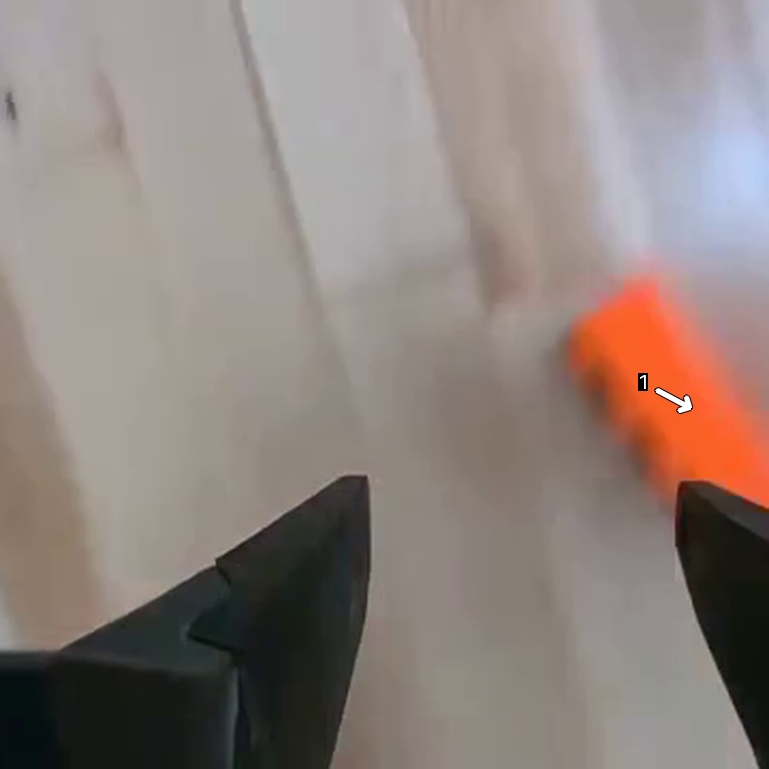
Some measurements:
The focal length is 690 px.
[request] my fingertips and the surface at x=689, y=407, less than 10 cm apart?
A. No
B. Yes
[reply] B. Yes
